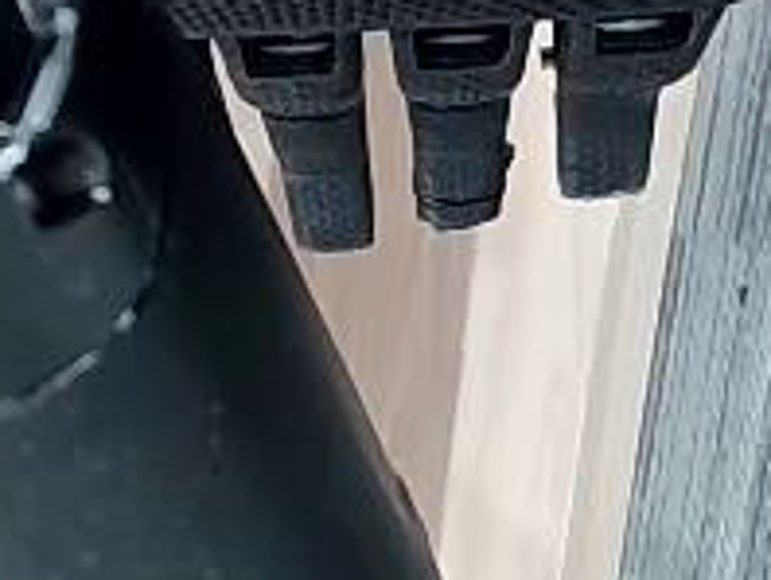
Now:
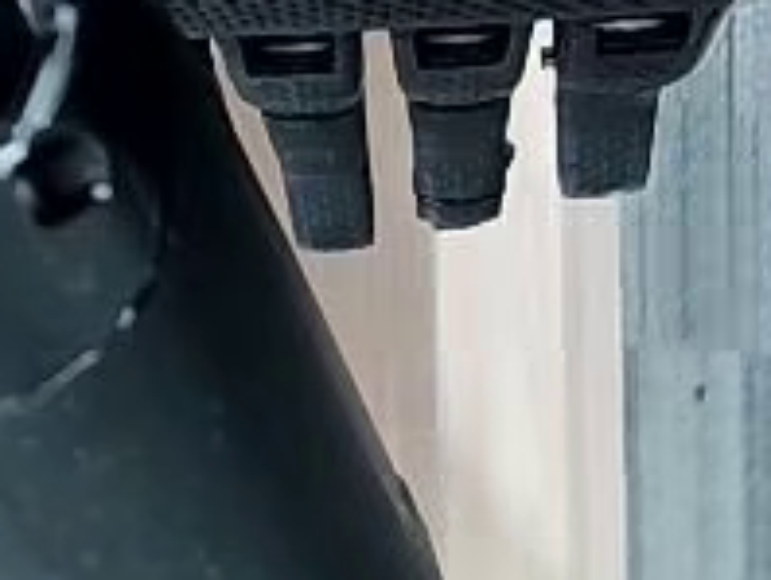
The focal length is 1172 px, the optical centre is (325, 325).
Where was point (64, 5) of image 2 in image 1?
on the gripper
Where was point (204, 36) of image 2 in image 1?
on the gripper
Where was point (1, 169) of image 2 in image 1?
on the gripper
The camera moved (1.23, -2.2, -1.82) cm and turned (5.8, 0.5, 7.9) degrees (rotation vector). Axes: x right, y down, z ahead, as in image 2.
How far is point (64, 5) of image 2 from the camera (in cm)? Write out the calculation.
In image 1: it moves with the camera, so can't triangulate
Estimated depth ~ 5.9 cm
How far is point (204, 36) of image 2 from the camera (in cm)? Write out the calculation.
In image 1: it moves with the camera, so can't triangulate
Estimated depth ~ 8.4 cm
